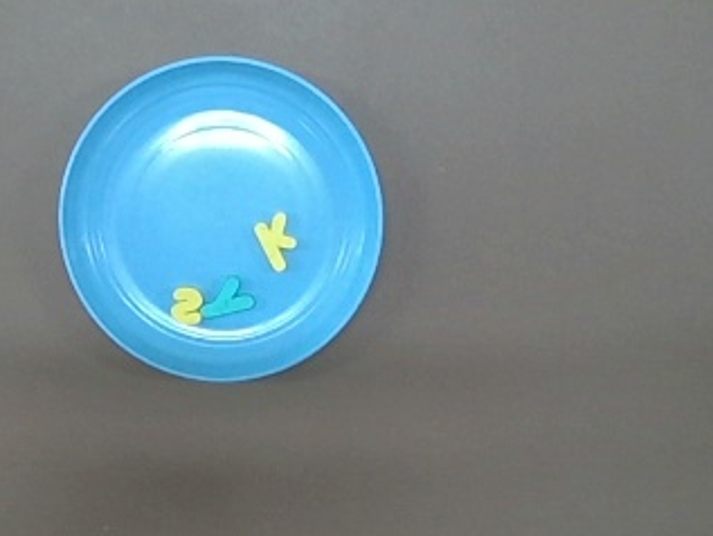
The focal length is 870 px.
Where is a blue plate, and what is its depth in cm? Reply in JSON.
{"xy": [187, 179], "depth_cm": 54.6}
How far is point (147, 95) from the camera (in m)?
0.529
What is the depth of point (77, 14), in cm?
53.7
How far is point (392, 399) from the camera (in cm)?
57.3
